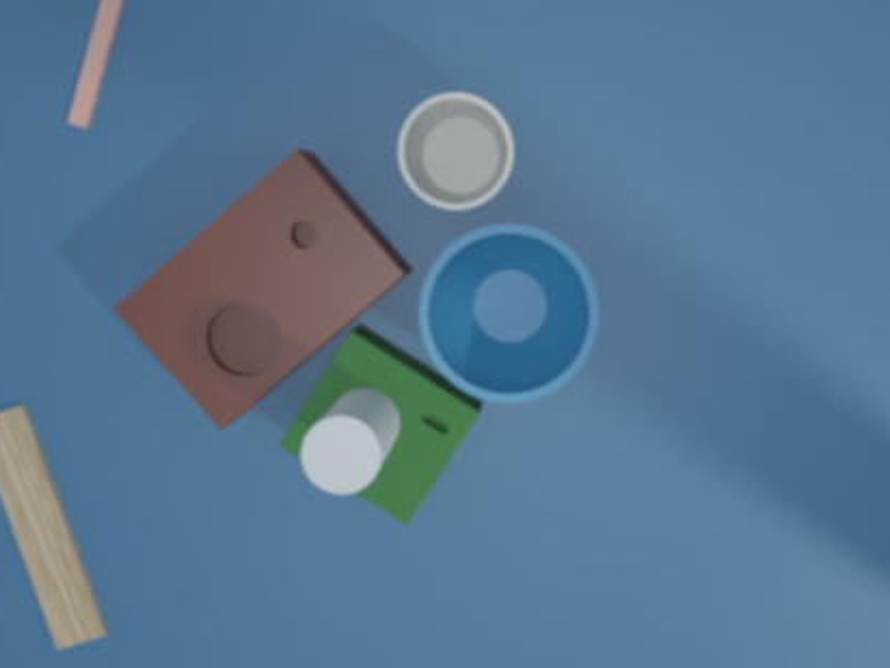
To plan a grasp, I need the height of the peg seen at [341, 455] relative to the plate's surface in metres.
0.066 metres.

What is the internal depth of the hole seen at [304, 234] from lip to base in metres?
0.012 metres.

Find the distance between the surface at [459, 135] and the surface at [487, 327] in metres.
0.094 metres.

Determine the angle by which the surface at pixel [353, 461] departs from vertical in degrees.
90 deg.

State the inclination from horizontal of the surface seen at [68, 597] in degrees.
0 deg.

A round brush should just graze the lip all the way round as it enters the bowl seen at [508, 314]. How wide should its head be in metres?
0.073 metres.

